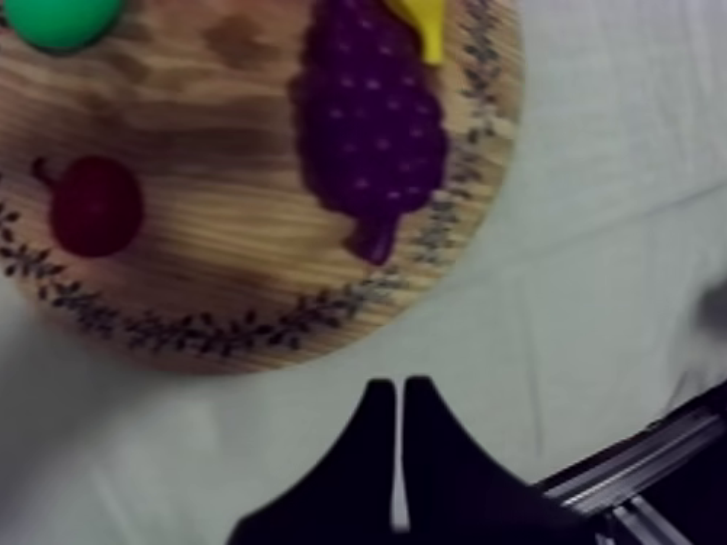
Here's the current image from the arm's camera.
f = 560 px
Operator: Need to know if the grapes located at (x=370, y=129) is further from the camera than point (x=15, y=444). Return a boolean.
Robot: False
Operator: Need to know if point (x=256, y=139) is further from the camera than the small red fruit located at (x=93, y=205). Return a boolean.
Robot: True
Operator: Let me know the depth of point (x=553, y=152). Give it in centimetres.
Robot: 32.0 centimetres.
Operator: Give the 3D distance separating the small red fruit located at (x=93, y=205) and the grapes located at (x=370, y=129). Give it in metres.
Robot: 0.131 metres.
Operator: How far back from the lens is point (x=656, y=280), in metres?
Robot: 0.353 metres.
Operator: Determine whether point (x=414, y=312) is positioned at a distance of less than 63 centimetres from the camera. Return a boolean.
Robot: True
